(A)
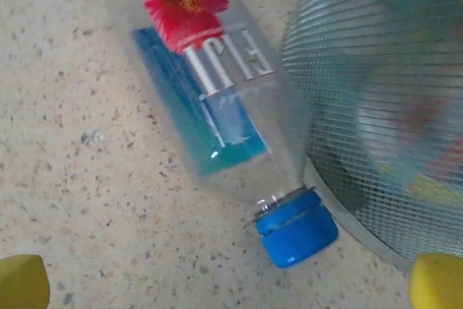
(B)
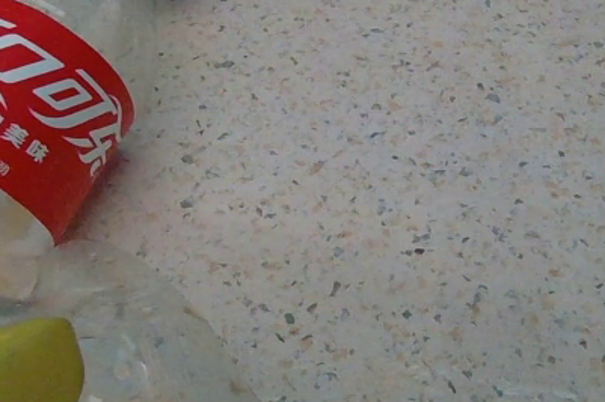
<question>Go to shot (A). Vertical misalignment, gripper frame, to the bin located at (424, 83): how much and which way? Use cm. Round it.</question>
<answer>up 3cm</answer>
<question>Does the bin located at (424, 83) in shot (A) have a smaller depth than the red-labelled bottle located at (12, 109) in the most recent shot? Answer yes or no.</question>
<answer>yes</answer>
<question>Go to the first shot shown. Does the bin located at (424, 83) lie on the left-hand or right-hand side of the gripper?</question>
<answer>right</answer>
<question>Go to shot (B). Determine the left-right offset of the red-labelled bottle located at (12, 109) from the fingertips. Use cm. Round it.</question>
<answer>left 9cm</answer>
